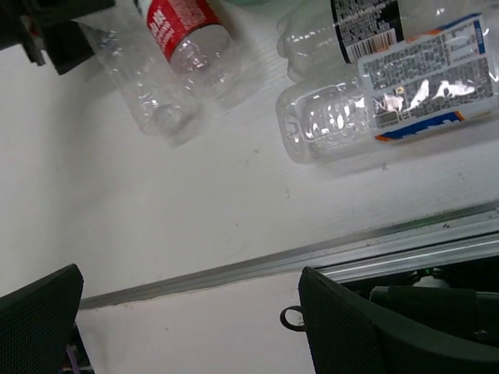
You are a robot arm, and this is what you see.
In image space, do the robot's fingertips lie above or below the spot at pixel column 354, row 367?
above
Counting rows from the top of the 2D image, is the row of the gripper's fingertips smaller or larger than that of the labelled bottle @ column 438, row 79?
larger
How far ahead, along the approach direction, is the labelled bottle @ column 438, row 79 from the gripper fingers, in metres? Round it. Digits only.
0.14
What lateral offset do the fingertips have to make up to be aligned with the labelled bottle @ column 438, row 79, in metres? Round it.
0.15 to the right
